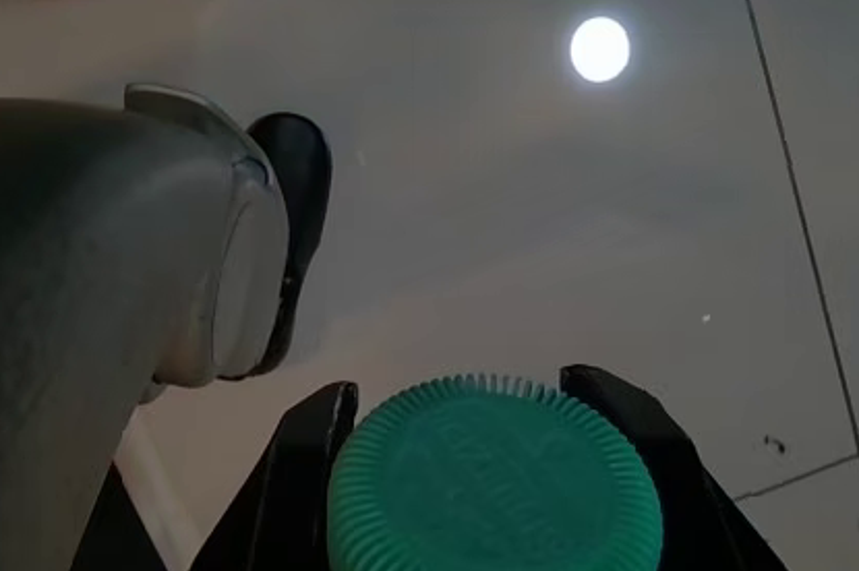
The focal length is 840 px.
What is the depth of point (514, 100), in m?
0.61
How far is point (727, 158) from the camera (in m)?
0.63
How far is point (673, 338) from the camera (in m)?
0.66
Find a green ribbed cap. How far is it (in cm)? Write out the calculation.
Location: (495, 522)
Endpoints: (330, 553), (659, 553)
Size in the image = 659 - 330 = 329 px
Real size: about 2.6 cm
Depth = focal length * real size / size in the image = 840 * 2.6 / 329 = 6.6 cm
